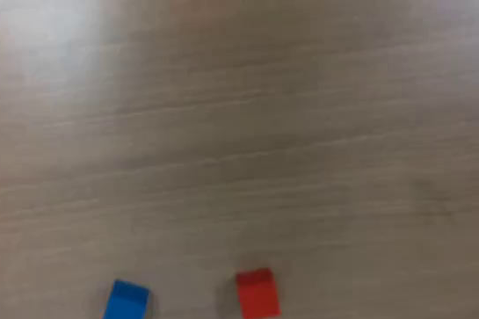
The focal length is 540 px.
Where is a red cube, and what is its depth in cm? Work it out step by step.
Pixel: (255, 285)
Opposite edges: (253, 271), (262, 318)
Size in pixels = √((262 − 253)² + (318 − 271)²) = 48 px
Physical size ≈ 3.4 cm
Distance from the camera = focal length × physical size ÷ size in pixels = 540 × 3.4 ÷ 48 = 38.2 cm
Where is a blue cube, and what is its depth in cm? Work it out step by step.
Pixel: (126, 308)
Opposite edges: (107, 303), (144, 314)
Size in pixels = √((144 − 107)² + (314 − 303)²) = 39 px
Physical size ≈ 2.5 cm
Distance from the camera = focal length × physical size ÷ size in pixels = 540 × 2.5 ÷ 39 = 34.6 cm
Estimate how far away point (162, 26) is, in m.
0.341
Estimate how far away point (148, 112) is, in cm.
35.2
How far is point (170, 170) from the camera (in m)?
0.360
